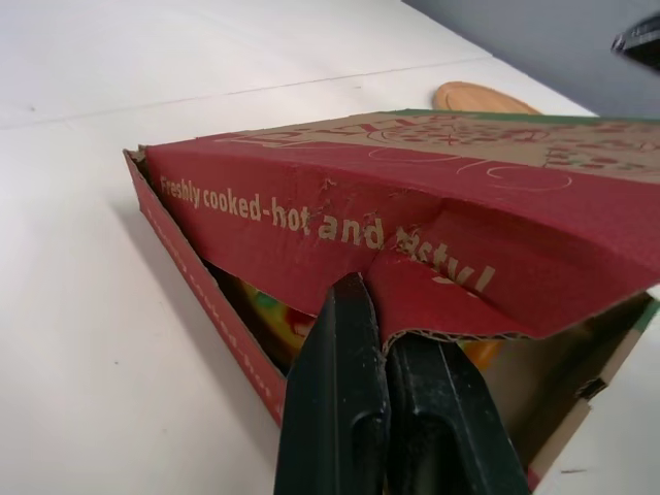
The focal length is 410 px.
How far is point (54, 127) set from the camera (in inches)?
10.45

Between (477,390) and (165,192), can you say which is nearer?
(477,390)

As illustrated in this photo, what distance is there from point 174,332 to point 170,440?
4.9cm

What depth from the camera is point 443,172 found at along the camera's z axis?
0.099m

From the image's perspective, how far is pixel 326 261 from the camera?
11.4 cm

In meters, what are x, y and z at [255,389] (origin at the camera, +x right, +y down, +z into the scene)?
(-0.033, 0.062, 0.177)

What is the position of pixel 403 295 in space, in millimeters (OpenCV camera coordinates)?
(13, 9, 75)

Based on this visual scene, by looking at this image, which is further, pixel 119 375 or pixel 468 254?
pixel 119 375

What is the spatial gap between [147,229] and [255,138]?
0.313 feet

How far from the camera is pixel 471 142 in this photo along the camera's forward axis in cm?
14.5

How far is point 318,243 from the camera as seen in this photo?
11.5 cm

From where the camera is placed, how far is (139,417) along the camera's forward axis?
0.531 feet

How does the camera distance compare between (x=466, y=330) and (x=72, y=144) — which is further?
(x=72, y=144)

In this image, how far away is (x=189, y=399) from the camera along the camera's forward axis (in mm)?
172

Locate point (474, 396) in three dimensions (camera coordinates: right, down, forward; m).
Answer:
(0.021, 0.022, 0.060)

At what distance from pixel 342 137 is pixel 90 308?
14.0 centimetres

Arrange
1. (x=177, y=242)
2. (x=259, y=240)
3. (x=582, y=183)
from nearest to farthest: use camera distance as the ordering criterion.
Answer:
(x=582, y=183) < (x=259, y=240) < (x=177, y=242)

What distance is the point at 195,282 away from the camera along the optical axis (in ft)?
0.625

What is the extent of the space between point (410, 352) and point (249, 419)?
13.1 centimetres

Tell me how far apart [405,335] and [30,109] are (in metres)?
0.314

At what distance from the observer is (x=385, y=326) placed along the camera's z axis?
69 millimetres

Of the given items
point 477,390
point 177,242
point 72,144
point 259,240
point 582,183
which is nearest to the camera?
point 477,390
